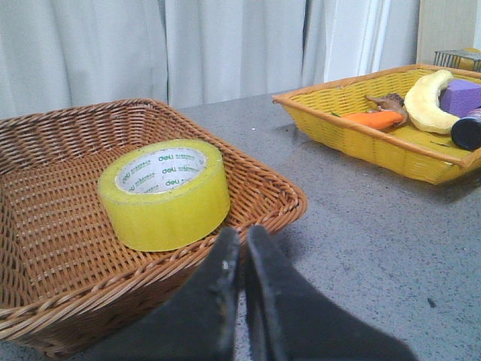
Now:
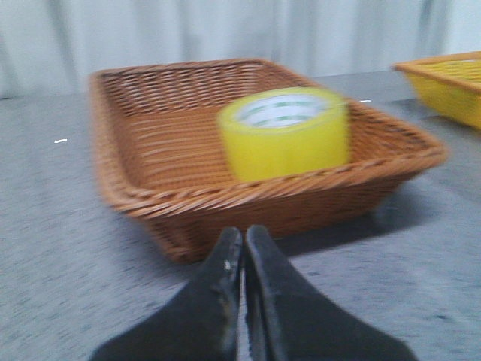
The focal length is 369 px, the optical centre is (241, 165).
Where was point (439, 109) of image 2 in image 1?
[315, 137]
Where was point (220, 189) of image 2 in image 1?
[89, 290]
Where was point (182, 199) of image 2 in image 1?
[46, 312]
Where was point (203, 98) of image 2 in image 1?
[88, 144]
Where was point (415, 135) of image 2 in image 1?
[280, 187]
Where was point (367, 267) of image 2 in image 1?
hidden
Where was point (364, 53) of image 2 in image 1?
[252, 77]
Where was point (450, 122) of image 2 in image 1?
[325, 148]
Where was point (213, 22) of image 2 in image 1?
[96, 58]
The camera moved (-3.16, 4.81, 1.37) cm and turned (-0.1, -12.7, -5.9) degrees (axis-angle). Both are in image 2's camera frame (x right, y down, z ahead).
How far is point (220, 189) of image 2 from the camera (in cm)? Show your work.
In image 1: (89, 290)
Lens distortion: small
Corrected for the turn = (89, 290) rotated by (0.1, 12.7, 5.9) degrees = (167, 270)
Shift in y = 270 - 189 = 81 px
Pixels from centre = 270 - 165 = 105 px
Depth = (focal length * move down - pixels from centre * move ahead) / shift = (369 * 4.81 - 105 * 1.37) / 81 = (1774.89 - 143.85) / 81 = 1631.04 / 81 = 20.1 cm
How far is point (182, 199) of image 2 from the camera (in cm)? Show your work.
In image 1: (46, 312)
Lens distortion: small
Corrected for the turn = (46, 312) rotated by (0.1, 12.7, 5.9) degrees = (129, 283)
Shift in y = 283 - 199 = 84 px
Pixels from centre = 283 - 165 = 118 px
Depth = (focal length * move down - pixels from centre * move ahead) / shift = (369 * 4.81 - 118 * 1.37) / 84 = (1774.89 - 161.66) / 84 = 1613.23 / 84 = 19.2 cm
